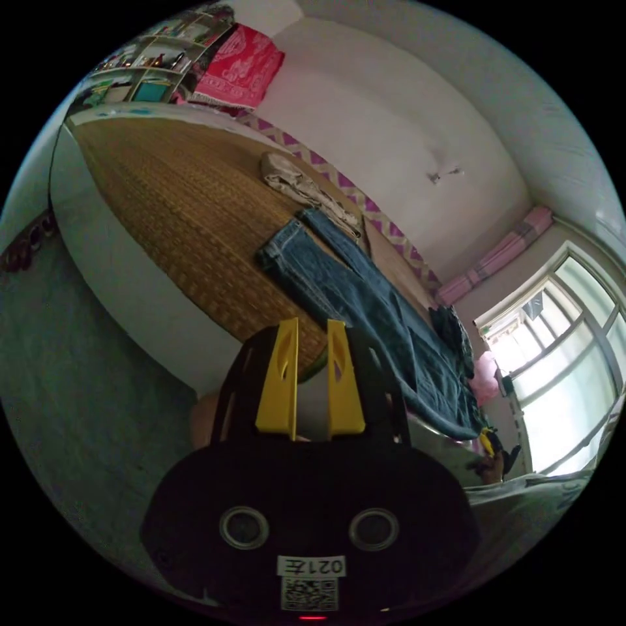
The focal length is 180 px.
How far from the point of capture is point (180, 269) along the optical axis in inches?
9.21

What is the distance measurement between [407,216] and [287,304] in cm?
218.5

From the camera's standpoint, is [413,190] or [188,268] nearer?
[188,268]

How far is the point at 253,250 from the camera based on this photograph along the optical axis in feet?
0.968

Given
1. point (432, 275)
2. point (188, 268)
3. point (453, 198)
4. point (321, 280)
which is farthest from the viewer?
point (432, 275)

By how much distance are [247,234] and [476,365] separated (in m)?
1.598

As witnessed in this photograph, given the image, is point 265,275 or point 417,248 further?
point 417,248

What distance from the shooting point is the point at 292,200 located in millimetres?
496

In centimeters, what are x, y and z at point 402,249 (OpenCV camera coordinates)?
(104.8, -85.0, 204.2)

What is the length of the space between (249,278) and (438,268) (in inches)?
99.35

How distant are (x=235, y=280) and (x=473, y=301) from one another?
92.43 inches

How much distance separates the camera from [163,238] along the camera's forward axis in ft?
0.693

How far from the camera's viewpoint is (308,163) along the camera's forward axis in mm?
1586

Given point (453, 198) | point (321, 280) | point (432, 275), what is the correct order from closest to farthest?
point (321, 280)
point (453, 198)
point (432, 275)

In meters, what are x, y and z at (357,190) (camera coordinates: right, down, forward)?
(0.440, -1.415, 1.735)

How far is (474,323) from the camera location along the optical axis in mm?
1549

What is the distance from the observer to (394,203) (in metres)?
1.746

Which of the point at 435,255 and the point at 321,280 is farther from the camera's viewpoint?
the point at 435,255

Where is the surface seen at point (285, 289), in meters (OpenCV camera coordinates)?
(-0.051, -0.047, 0.298)

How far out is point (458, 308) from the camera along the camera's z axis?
5.863 ft

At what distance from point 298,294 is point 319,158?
2.092m

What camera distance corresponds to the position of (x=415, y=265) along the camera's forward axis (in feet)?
6.948

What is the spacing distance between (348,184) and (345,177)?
0.082 meters
